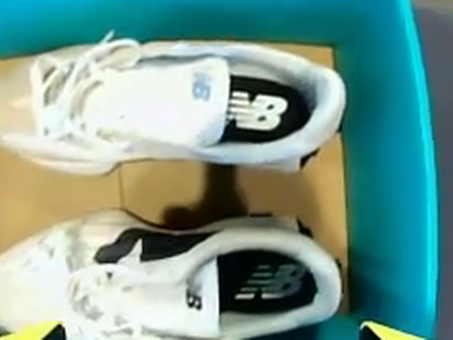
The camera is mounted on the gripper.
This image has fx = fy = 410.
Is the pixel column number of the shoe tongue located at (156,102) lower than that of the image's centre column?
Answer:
Yes.
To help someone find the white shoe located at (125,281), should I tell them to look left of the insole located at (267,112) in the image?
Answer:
Yes.
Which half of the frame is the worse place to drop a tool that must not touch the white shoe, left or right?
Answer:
Left.
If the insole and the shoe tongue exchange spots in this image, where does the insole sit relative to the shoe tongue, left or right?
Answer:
Left.
